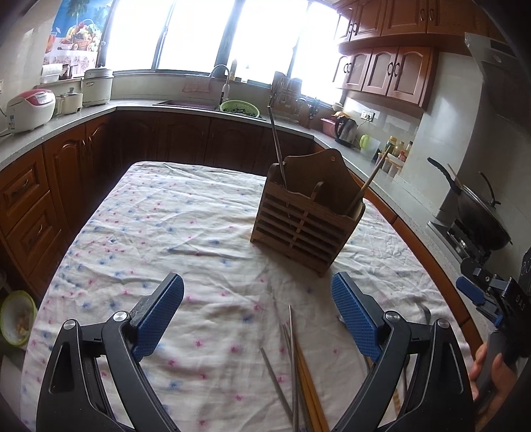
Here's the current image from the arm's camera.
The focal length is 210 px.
Check this for me: is the wooden utensil holder seen at <297, 222> narrower than 8.5 cm? True or false? -> false
the move from the wooden stick seen at <360, 194> to the rice cooker seen at <102, 87> in camera left/right, up/down, forward/back? -> left by 127.8 cm / up by 90.9 cm / forward by 65.0 cm
If someone slid the rice cooker over to the wooden utensil holder seen at <297, 222>, would it travel up or down in the frame? -> down
To place the rice cooker at the wooden utensil holder seen at <297, 222>, which direction across the image would it travel, left or right? -> right
